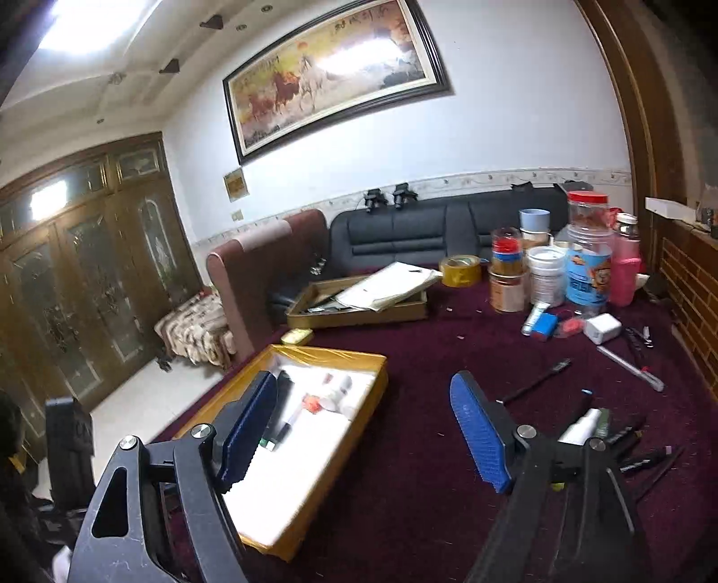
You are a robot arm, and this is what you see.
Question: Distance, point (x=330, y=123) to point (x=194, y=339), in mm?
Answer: I'd say 1871 millimetres.

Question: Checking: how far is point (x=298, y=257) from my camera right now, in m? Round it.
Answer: Somewhere near 1.80 metres.

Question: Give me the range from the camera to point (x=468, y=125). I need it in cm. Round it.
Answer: Depth: 135 centimetres.

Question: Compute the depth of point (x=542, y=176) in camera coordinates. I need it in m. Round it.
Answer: It's 1.29 metres away.

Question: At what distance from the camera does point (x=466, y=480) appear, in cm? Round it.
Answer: 23 centimetres from the camera.

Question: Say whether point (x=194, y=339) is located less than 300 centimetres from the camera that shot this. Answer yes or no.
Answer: yes

